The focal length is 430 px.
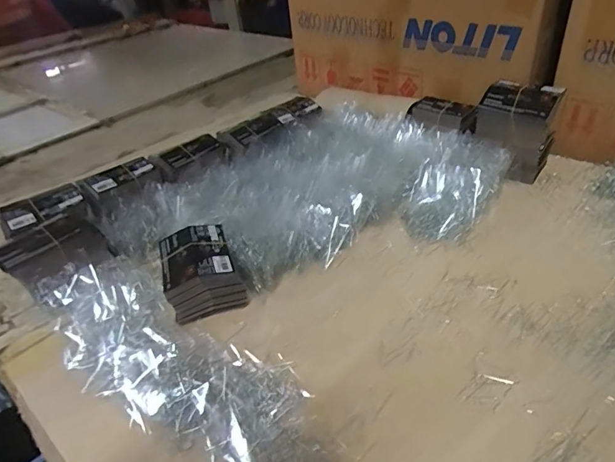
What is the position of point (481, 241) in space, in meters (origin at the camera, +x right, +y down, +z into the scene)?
(0.230, 0.013, 0.560)

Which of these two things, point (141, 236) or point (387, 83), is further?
point (387, 83)

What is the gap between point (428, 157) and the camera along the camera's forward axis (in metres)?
0.658

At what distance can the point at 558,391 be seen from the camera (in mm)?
382

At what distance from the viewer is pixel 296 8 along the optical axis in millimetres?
951

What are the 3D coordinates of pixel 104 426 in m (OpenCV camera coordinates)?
(-0.184, 0.178, 0.404)

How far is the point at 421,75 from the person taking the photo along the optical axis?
834mm

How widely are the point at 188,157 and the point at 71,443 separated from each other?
1.413ft

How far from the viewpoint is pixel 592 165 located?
0.685m

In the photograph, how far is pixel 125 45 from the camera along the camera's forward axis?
1.582 m

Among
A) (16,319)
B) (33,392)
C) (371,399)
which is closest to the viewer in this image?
(371,399)

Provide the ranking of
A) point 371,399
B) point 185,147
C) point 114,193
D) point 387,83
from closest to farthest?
point 371,399 < point 114,193 < point 185,147 < point 387,83

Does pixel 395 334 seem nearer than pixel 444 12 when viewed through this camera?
Yes

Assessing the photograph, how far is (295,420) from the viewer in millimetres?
375

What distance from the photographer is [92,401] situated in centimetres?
42.6

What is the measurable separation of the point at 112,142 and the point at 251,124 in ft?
1.283

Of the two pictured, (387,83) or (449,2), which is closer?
(449,2)

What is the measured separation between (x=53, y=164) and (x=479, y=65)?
85.2 cm

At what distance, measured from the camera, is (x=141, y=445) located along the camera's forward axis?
386 millimetres

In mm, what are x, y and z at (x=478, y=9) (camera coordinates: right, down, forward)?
(280, -361, 693)

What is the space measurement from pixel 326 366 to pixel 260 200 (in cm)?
25.7

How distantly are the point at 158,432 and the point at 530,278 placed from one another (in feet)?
1.414

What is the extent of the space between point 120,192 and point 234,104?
50.5cm
